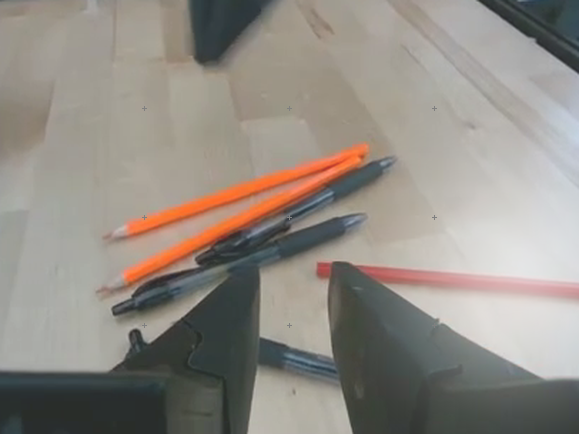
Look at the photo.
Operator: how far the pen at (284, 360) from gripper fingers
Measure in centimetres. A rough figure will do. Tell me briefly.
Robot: About 10 cm.
